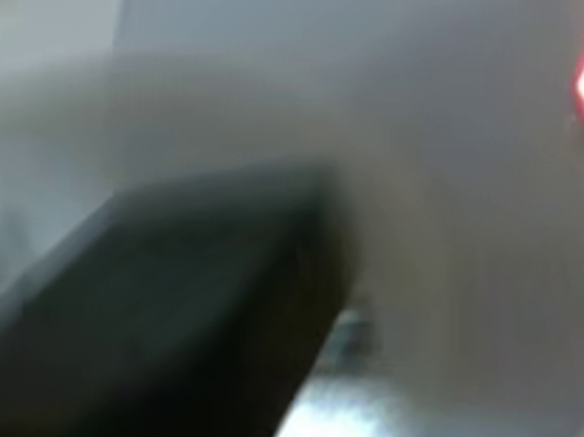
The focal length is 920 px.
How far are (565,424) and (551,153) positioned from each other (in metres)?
0.021

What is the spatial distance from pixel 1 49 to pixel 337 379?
1.38 inches

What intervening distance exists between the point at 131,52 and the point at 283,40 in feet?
0.034

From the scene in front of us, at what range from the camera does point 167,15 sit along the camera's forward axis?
0.063m

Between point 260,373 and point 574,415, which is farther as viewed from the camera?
point 574,415

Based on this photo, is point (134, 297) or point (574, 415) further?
point (574, 415)

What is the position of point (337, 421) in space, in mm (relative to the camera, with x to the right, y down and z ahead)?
(3, 15, 70)

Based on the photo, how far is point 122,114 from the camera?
63mm

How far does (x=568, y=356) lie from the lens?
73mm

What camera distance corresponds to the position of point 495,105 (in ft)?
0.215

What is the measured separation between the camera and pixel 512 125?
0.066 m

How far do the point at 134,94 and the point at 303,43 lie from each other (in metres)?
0.012

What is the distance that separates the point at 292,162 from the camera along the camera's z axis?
61mm

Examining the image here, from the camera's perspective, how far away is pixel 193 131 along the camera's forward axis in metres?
0.062

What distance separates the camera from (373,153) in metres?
0.062

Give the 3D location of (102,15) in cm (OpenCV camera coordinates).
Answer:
(-1.4, -1.5, 6.4)

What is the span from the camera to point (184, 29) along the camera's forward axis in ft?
0.204

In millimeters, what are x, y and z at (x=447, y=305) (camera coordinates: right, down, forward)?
(10, 6, 67)
